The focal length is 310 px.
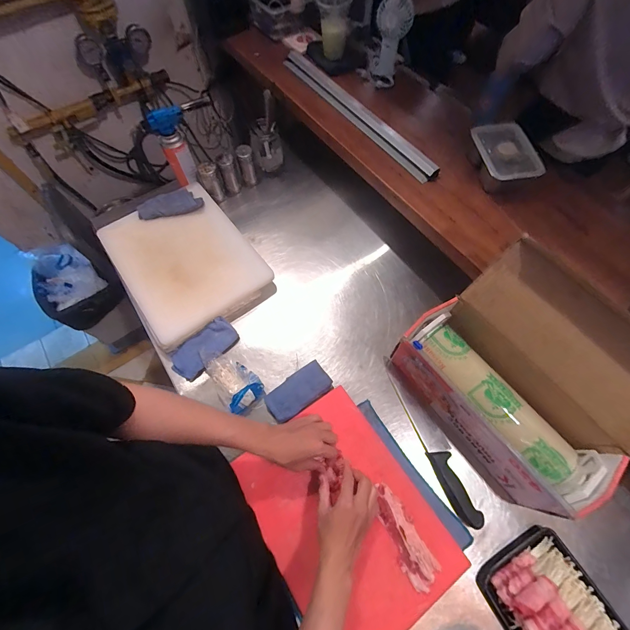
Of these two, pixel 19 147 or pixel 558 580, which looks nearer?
pixel 558 580

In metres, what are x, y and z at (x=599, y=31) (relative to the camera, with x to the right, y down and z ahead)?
(0.716, -0.713, 0.785)

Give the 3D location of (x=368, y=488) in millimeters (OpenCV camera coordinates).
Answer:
(92, 297, 532)

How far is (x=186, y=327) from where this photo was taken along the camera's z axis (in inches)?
28.53

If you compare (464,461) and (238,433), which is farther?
(464,461)

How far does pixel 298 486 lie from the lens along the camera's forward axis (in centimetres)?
58.9

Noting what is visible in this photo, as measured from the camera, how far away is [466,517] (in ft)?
1.868

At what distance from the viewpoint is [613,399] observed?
1.571 feet

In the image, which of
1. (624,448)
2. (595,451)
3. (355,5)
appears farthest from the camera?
(355,5)

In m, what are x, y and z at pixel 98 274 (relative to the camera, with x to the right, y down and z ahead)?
(-0.914, -0.171, 1.313)

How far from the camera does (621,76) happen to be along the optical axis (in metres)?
0.816

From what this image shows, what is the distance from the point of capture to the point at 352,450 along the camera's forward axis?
608 mm

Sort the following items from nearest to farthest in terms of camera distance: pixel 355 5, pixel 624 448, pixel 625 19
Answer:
pixel 624 448
pixel 625 19
pixel 355 5

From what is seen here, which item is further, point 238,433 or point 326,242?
point 326,242

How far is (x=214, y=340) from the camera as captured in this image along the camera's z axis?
72.1 centimetres

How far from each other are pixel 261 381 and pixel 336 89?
84.7 centimetres

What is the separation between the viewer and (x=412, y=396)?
67.1cm

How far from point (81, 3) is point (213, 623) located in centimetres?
136.0

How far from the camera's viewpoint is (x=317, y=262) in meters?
0.829

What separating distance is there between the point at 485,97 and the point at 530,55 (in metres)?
0.130

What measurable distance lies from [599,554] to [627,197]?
7.673 feet

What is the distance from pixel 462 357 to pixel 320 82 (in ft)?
2.819

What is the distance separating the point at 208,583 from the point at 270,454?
0.632ft
